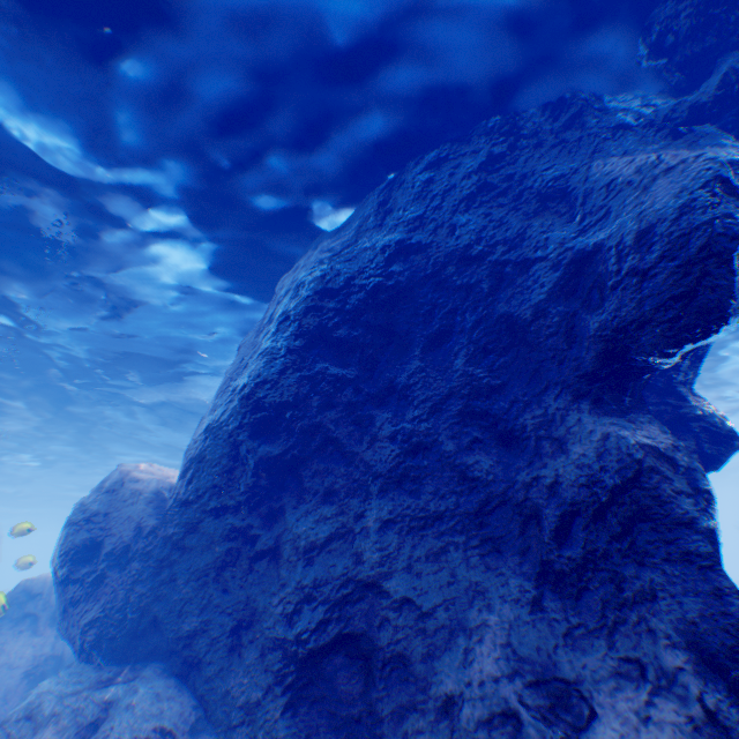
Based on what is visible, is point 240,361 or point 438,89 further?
point 240,361

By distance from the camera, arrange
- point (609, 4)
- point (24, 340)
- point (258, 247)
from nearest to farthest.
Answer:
point (609, 4) < point (258, 247) < point (24, 340)

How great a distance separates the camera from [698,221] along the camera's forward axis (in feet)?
12.6

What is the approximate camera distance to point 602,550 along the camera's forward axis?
395cm

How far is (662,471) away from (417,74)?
20.8 feet

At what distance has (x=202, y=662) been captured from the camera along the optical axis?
19.5 ft

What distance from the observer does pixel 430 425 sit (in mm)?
5777

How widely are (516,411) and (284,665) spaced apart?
4.64 m

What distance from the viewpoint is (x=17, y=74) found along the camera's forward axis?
537 centimetres

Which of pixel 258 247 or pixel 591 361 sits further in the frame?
pixel 258 247

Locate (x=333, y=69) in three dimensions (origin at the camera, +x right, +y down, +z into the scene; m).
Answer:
(-0.54, -4.49, 5.54)

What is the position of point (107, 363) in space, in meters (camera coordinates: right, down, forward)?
(-9.00, -0.22, 12.72)

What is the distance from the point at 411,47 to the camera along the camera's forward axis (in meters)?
5.35

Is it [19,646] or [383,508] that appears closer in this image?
[383,508]

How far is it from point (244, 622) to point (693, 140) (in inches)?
384

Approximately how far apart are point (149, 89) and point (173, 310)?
5805mm

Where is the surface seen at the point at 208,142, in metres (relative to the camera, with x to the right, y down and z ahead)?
(-2.78, -3.91, 6.37)

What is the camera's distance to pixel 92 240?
8.09 metres

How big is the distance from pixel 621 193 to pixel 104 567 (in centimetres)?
1052

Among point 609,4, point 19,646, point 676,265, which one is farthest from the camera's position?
point 19,646

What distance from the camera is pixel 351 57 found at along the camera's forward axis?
17.7 ft

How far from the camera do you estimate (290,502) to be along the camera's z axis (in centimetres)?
615

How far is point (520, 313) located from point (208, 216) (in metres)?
6.46
